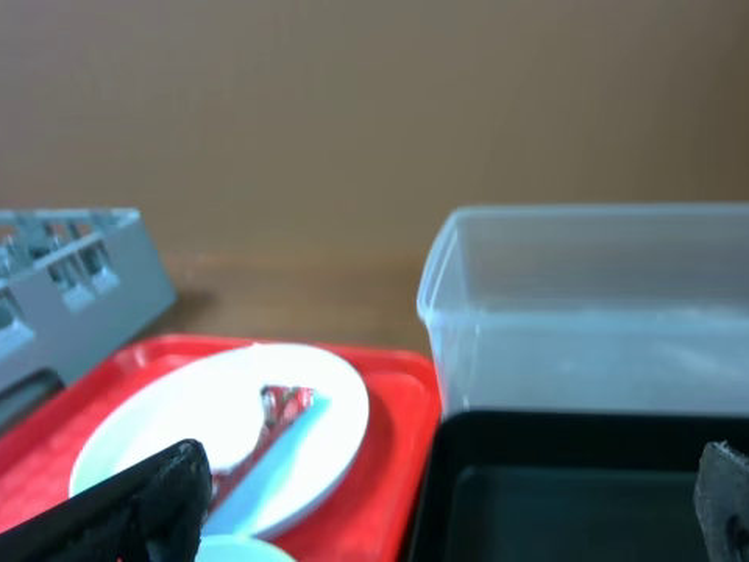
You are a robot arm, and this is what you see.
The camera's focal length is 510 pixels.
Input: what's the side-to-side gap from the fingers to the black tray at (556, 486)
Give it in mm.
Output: 61 millimetres to the right, more or less.
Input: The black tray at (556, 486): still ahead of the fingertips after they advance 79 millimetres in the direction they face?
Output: Yes.
